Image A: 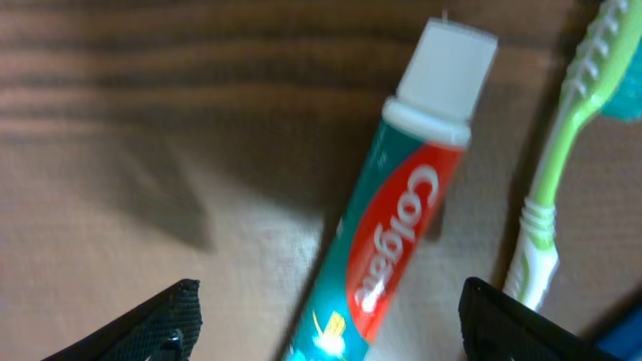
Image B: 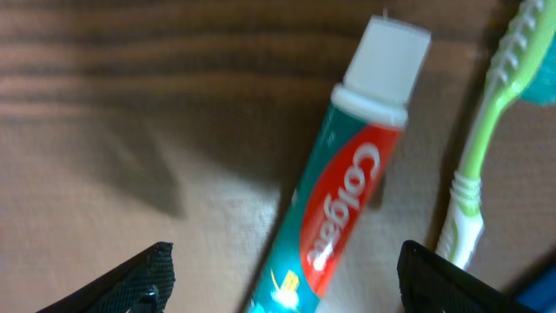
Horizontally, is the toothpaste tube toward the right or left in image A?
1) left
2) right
2
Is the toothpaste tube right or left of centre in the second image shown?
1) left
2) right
2
